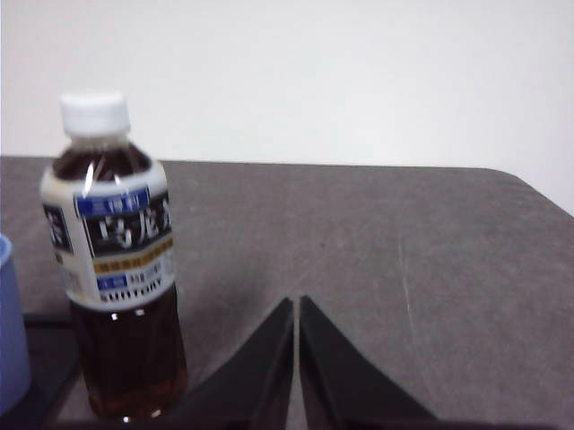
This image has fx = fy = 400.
Which one is more in the foreground, the spot at (376, 349) or the spot at (172, 24)?
a) the spot at (172, 24)
b) the spot at (376, 349)
b
I'm trying to figure out if the spot at (535, 156) or the spot at (189, 365) is closer to the camera. Which?
a) the spot at (535, 156)
b) the spot at (189, 365)
b
Now find how far the spot at (560, 283) is from the spot at (172, 24).
a) 14 in
b) 5 in
c) 8 in
d) 25 in
d
